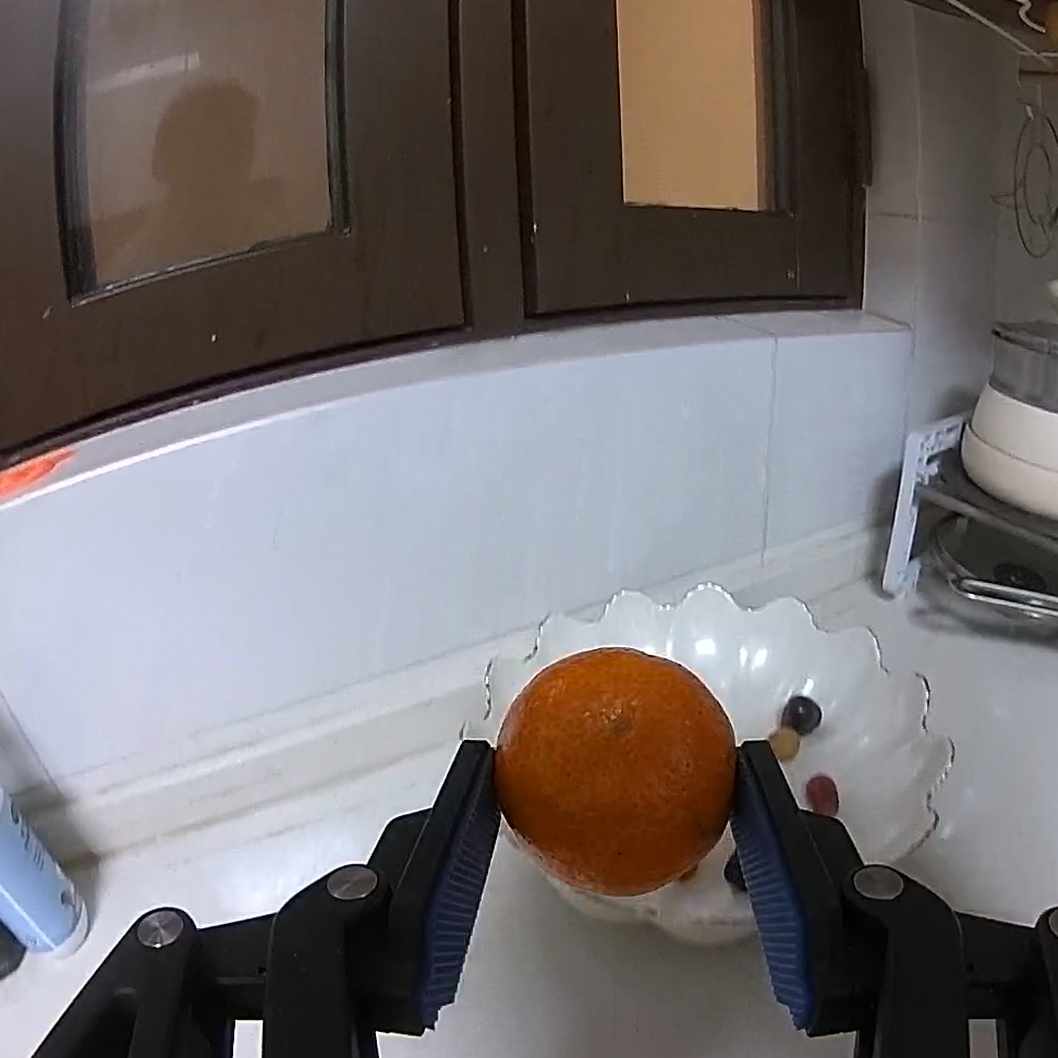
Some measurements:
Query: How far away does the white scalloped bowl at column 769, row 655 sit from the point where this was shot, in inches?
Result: It's roughly 18.6 inches from the lens.
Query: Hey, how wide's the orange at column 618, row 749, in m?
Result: About 0.041 meters across.
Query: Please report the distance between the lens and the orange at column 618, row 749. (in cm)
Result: I'd say 10.5 centimeters.
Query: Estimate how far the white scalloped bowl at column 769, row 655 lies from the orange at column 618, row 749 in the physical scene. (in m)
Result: That's roughly 0.385 meters.
